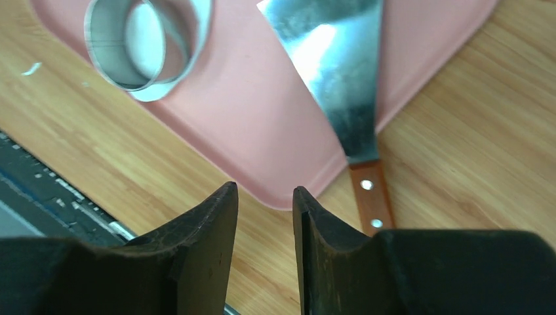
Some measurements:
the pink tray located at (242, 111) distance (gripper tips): 10 cm
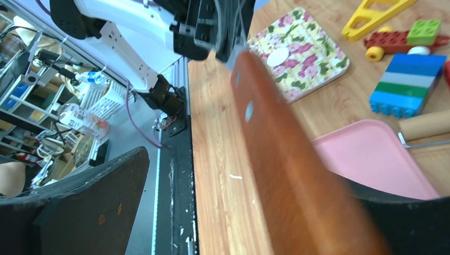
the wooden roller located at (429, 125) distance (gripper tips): 32 cm
